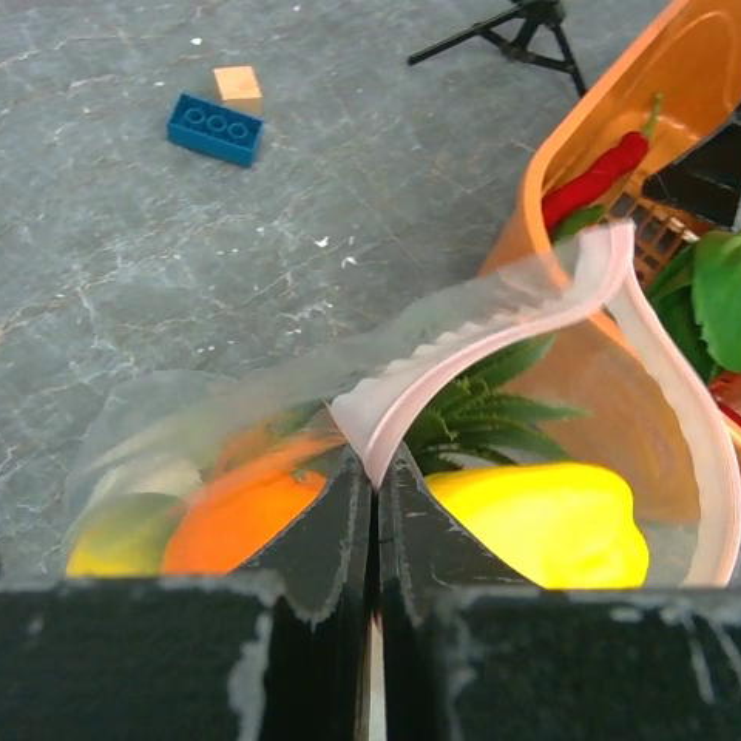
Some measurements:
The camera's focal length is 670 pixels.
how long is the blue brick seen at (209, 127)
Report lengths in millimetres. -> About 66 mm
Find the depth of the pepper seen at (613, 165). Report lengths in millimetres. -> About 513 mm
Judging by the image, how wide do you think the blue brick seen at (209, 127) is, in millimetres? -> About 39 mm
